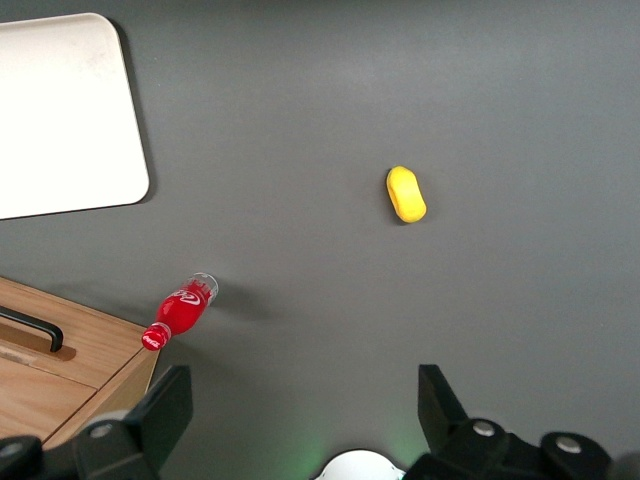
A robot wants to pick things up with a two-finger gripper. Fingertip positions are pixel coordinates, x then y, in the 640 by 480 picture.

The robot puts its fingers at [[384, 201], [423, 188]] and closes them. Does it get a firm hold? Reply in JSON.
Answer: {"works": true}

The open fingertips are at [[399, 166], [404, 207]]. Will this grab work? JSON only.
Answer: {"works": false, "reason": "finger_hits_object"}

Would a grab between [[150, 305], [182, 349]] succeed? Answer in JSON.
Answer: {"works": true}

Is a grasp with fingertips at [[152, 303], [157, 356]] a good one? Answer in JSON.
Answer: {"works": true}

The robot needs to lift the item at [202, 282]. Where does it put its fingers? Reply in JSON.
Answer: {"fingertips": [[151, 309], [180, 344]]}

